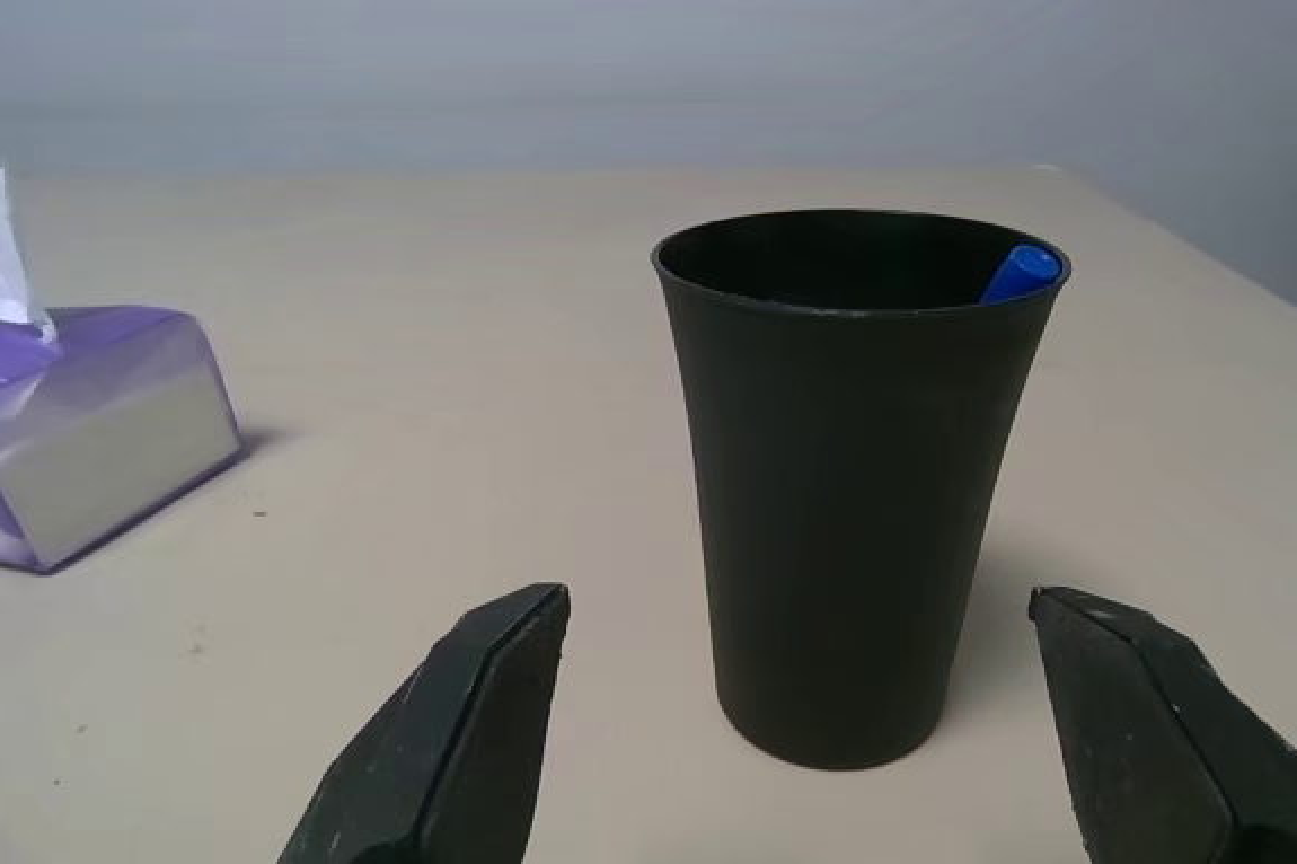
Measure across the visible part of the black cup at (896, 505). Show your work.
Physical span ≈ 13.2 cm
Edge pixels: (852, 210), (931, 732)
Span in pixels = √((931 − 852)² + (732 − 210)²) = 528 px
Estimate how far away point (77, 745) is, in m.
0.23
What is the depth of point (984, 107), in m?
1.32
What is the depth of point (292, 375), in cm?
46.1
